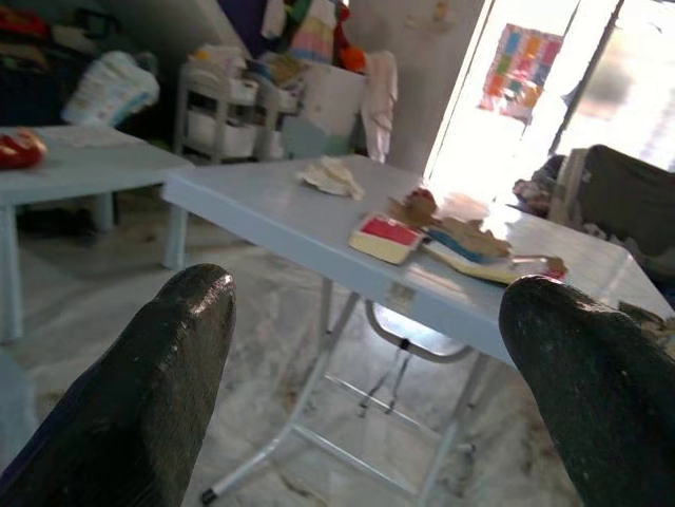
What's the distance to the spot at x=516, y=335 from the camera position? 0.095 meters
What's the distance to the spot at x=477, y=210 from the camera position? 0.970 meters
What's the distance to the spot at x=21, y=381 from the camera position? 0.786 meters
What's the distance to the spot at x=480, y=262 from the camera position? 0.585 meters
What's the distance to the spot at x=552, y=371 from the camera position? 0.081 meters
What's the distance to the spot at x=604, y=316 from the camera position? 0.076 meters
